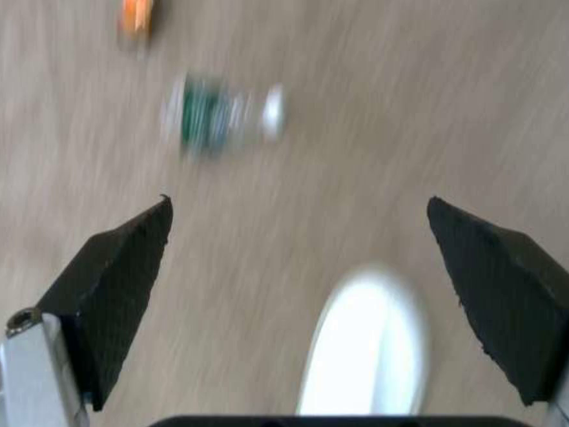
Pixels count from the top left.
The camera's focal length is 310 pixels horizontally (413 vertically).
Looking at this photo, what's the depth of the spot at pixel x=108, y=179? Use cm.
About 52.3 cm.
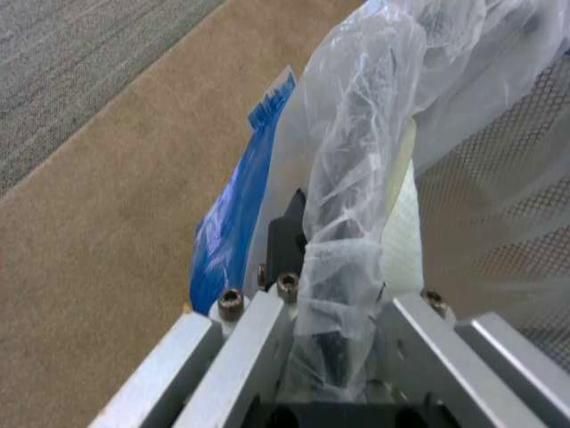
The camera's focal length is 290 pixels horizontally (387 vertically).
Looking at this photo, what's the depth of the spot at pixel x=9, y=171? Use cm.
About 44.2 cm.
